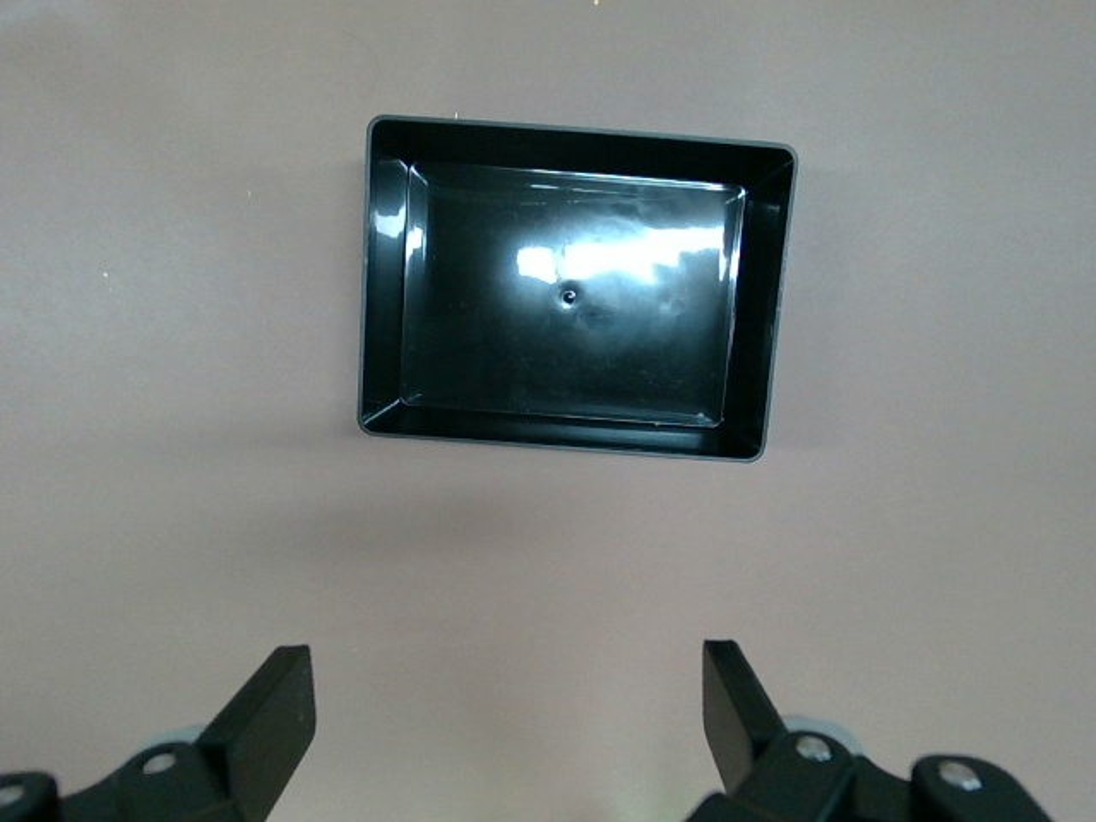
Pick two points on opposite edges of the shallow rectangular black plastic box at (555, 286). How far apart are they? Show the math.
Actual size ~ 33.1 cm
Edges: (363, 273), (776, 303)
Size in pixels = sqrt((776 - 363)**2 + (303 - 273)**2) = 414 px
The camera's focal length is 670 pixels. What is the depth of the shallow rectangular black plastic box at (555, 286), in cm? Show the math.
Distance = focal length * actual size / size in pixels = 670 * 33.1 / 414 = 53.6 cm
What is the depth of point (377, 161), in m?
0.514
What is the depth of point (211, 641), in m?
0.652
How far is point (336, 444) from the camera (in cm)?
62.2
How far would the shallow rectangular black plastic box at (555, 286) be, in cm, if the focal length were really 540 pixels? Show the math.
Distance = focal length * actual size / size in pixels = 540 * 33.1 / 414 = 43.2 cm
